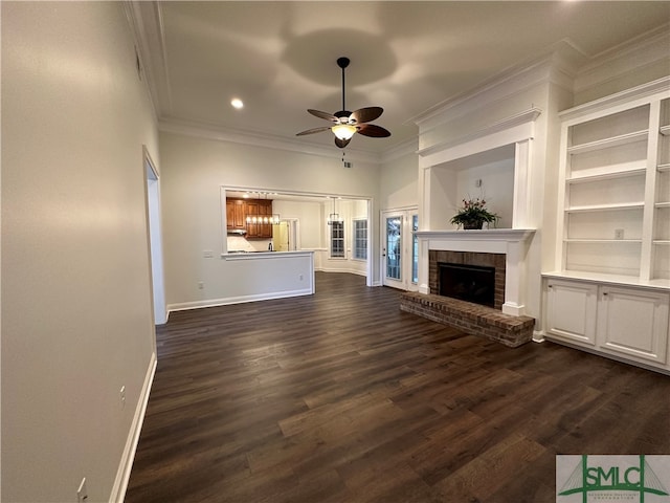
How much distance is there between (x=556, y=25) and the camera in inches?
114

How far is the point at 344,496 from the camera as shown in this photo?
1562 millimetres

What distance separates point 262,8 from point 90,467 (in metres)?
3.52

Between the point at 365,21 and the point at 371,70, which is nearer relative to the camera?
the point at 365,21

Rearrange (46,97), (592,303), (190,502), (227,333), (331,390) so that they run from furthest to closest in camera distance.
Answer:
1. (227,333)
2. (592,303)
3. (331,390)
4. (190,502)
5. (46,97)

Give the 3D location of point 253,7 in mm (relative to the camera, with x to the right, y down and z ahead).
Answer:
(-758, -2274, 2619)

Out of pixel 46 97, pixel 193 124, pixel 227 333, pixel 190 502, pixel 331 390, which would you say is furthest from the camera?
pixel 193 124

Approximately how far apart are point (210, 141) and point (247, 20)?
307 cm

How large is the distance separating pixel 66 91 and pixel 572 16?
416 centimetres

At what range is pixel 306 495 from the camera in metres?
1.57

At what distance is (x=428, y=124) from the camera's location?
5.04m

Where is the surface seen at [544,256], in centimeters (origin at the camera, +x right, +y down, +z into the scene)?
(275, 6, 367)

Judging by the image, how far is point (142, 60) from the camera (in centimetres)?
319

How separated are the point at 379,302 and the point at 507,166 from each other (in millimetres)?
3342

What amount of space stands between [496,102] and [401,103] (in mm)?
1369

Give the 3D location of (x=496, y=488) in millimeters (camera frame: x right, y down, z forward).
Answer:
(925, 1356, 1604)

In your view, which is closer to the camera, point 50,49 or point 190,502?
point 50,49

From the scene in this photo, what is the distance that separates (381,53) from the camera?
3.27m

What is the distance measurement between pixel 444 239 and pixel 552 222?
1.53 meters

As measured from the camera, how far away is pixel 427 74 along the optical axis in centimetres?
375

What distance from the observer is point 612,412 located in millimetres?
2254

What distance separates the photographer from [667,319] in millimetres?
2766

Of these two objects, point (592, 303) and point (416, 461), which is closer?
point (416, 461)
